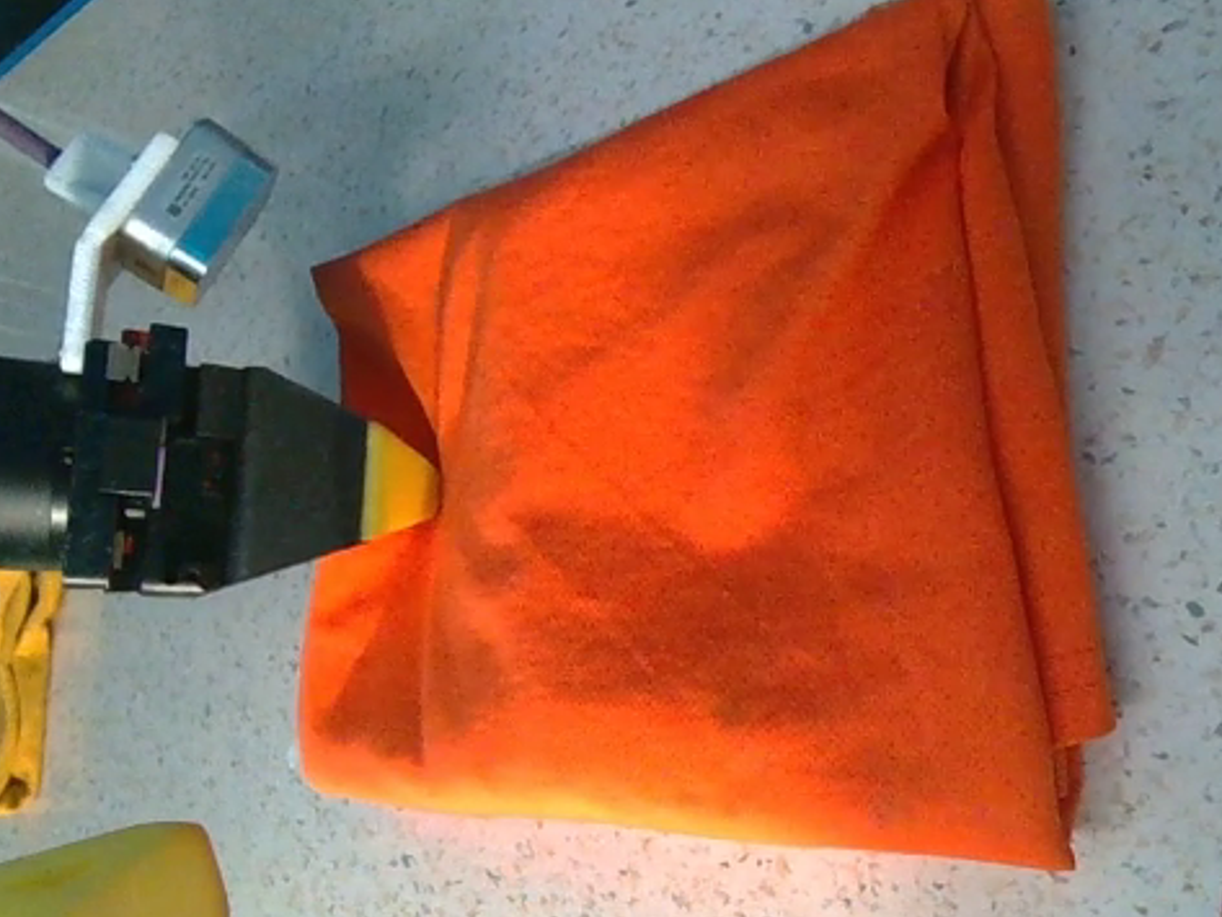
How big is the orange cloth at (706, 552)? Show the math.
Physical size ≈ 17.5 cm
Opposite edges: (706, 94), (706, 833)
Size in pixels = 833 - 94 = 739 px
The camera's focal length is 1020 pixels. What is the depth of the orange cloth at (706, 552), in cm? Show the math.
Distance from the camera = focal length · physical size / size in pixels = 1020 · 17.5 / 739 = 24.2 cm
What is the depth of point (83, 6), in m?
0.627
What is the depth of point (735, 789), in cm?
22.1
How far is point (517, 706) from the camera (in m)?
0.253
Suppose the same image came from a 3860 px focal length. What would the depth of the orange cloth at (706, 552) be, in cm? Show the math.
Distance from the camera = focal length · physical size / size in pixels = 3860 · 17.5 / 739 = 91.4 cm
